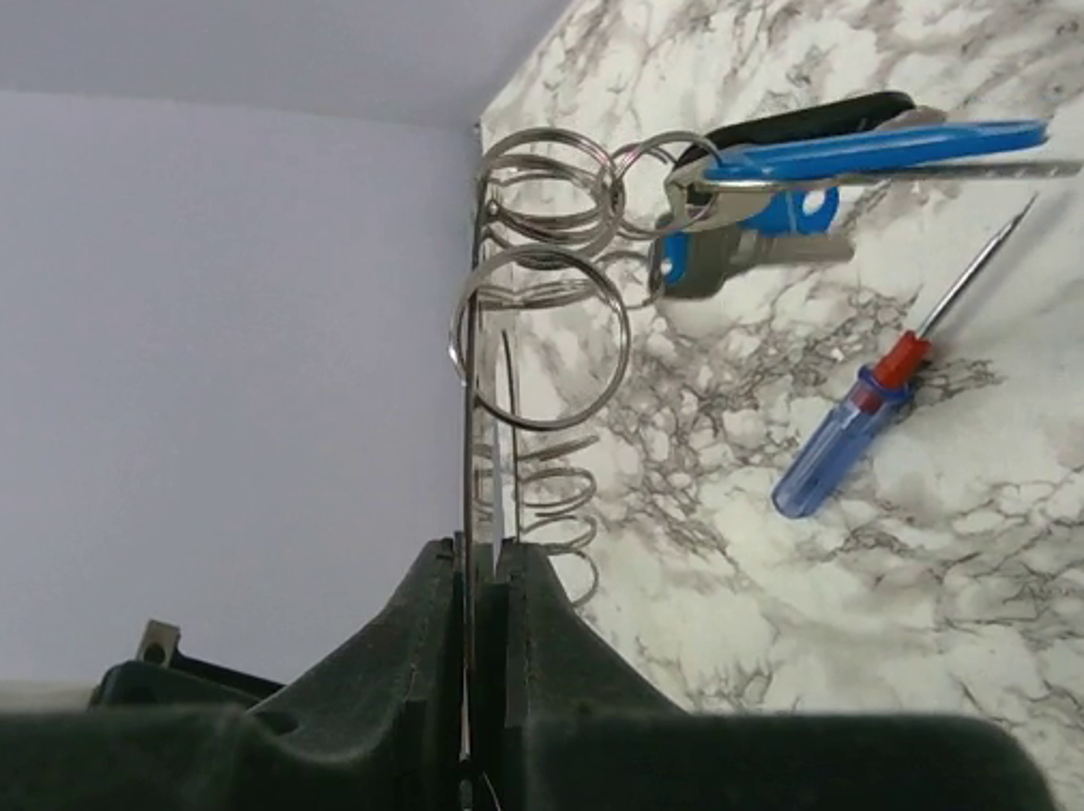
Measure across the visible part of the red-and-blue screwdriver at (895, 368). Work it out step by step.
Physical size ≈ 18.5 cm
Endpoints: (780, 512), (1033, 198)
Size in the image = √((1033 − 780)² + (512 − 198)²) = 403 px
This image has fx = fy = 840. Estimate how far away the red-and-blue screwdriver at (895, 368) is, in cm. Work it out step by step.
Depth = focal length × physical size / size in the image = 840 × 18.5 / 403 = 38.6 cm
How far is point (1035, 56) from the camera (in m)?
0.32
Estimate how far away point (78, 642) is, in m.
0.74
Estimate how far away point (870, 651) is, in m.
0.41
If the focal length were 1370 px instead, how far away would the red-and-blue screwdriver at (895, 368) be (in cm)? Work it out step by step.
Depth = focal length × physical size / size in the image = 1370 × 18.5 / 403 = 62.9 cm
